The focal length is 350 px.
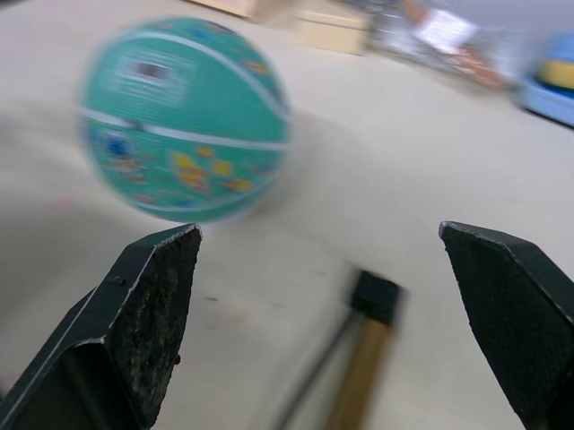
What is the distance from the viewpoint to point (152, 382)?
6.8 centimetres

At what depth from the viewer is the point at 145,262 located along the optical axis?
0.069 metres

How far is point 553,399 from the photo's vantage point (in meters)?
0.061

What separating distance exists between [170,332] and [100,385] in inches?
0.81

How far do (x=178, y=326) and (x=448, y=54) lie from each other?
0.571 meters

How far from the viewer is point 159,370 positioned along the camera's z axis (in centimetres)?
7.1

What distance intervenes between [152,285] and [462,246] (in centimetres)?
7.6

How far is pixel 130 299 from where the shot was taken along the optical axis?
62 mm

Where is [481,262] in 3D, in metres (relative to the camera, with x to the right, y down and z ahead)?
(0.046, 0.012, 0.082)

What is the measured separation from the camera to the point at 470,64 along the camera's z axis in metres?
0.506

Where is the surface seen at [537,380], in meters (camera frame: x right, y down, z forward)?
(0.047, 0.031, 0.064)

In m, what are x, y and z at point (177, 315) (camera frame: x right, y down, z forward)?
(-0.026, 0.024, 0.083)

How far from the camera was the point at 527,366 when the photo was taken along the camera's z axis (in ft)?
0.219

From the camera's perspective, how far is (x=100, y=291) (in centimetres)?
6.3

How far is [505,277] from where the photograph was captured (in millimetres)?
73

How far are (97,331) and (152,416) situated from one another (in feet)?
0.080

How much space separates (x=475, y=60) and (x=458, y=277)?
53.5cm
